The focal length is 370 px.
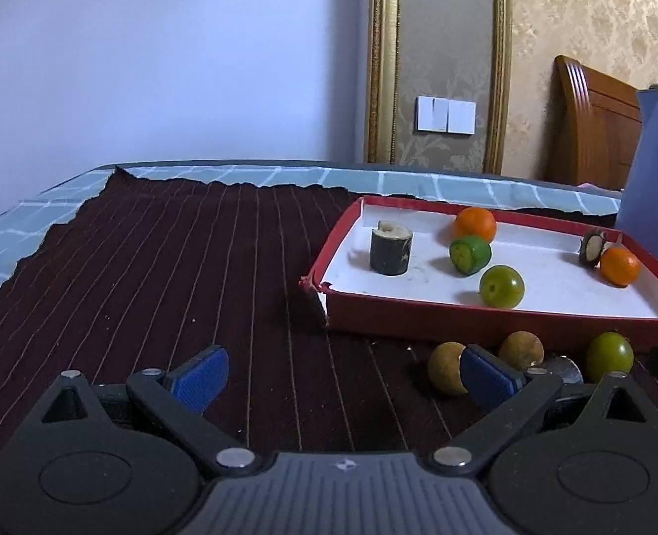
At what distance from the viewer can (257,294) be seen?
0.908 ft

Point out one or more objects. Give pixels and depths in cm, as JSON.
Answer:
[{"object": "green fruit", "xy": [609, 356], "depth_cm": 17.1}, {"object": "red tray", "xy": [511, 323], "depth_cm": 20.1}, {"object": "dark striped cloth", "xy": [152, 278], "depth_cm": 29.2}, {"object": "wooden chair", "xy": [594, 123], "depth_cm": 88.6}, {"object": "dark halved fruit", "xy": [592, 247], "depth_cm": 30.3}]

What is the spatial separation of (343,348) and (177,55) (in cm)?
92.8

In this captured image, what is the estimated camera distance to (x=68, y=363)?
0.193m

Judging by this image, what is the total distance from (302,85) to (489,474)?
38.44 inches

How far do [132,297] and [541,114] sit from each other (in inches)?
47.14

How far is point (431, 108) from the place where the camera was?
85.9 centimetres

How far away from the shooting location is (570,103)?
88.1 centimetres

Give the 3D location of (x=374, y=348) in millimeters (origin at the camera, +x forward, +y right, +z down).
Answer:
(223, 28, 50)

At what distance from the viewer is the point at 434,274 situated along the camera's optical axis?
305 millimetres

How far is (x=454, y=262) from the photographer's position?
0.308 m

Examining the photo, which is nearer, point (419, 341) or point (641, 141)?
point (419, 341)

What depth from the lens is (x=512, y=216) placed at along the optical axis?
0.356m

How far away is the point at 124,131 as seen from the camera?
86.0 cm

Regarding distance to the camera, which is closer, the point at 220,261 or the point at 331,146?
the point at 220,261

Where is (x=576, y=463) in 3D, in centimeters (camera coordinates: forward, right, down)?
(5.0, 4.5, 3.7)

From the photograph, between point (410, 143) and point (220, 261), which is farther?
point (410, 143)

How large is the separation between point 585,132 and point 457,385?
3.636ft
